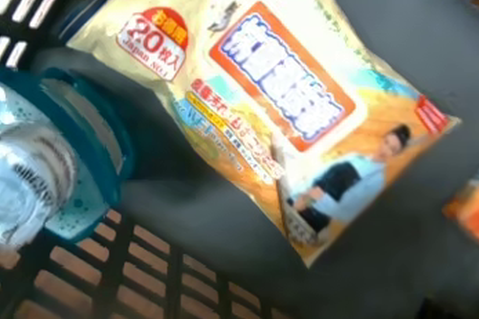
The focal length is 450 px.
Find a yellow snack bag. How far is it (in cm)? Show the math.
Location: (222, 28)
Edge pixels: (192, 144), (333, 1)
Span in the image = √((333 - 192)² + (144 - 1)²) = 201 px
Physical span ≈ 11.5 cm
Distance = focal length · physical span / span in the image = 450 · 11.5 / 201 = 25.7 cm
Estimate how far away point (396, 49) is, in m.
0.278
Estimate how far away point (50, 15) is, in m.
0.259
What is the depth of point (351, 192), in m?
0.271
